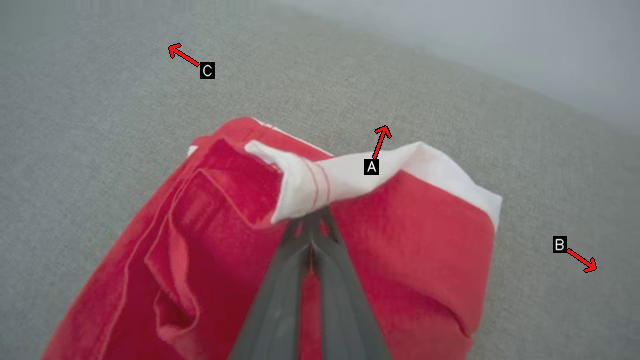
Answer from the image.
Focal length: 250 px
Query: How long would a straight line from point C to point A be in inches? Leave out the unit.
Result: 8.3
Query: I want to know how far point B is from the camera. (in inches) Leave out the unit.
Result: 5.9
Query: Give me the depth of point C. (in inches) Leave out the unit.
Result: 8.7
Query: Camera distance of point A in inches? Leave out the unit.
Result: 7.4
